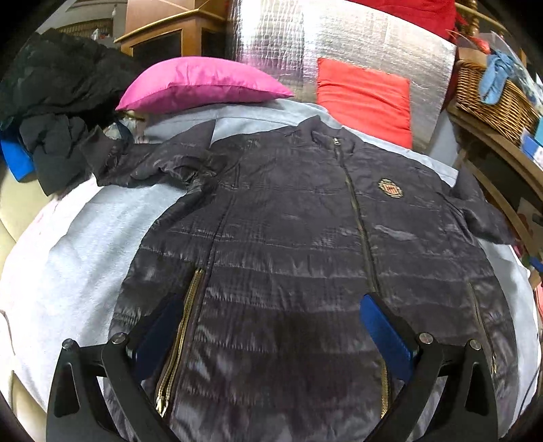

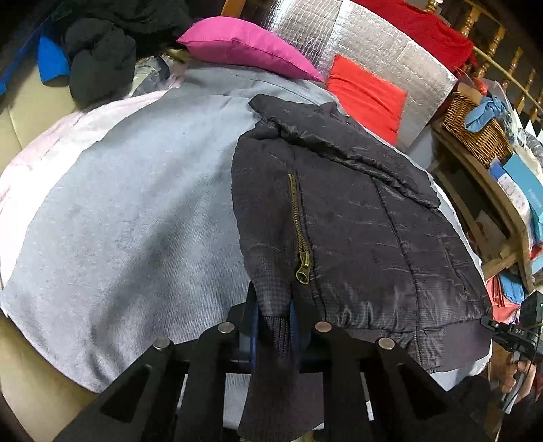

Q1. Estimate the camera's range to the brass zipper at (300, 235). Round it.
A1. 19 centimeters

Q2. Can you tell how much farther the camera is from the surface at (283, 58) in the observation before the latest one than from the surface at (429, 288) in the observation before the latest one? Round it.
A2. 52 centimeters

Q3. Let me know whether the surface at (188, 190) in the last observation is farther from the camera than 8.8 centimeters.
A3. yes

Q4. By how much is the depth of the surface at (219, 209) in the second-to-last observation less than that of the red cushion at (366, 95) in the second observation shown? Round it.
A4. 48 centimeters

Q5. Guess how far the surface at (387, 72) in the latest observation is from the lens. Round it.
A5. 68 centimeters

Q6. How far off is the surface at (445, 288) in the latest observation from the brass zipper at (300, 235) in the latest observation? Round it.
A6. 23 centimeters

